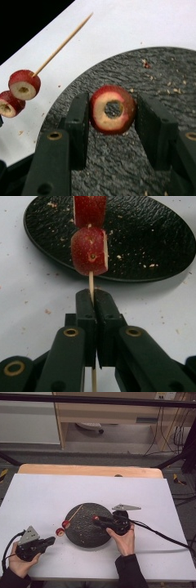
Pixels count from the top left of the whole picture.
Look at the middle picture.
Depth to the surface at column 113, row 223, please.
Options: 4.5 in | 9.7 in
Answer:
9.7 in
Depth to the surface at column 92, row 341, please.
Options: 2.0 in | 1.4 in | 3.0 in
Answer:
3.0 in
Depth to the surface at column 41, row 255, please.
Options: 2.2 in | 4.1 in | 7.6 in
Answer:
7.6 in
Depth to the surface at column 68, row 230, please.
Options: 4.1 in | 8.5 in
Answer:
8.5 in
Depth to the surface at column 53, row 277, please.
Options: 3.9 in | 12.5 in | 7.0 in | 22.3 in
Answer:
7.0 in
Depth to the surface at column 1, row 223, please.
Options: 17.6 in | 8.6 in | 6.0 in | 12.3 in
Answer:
8.6 in
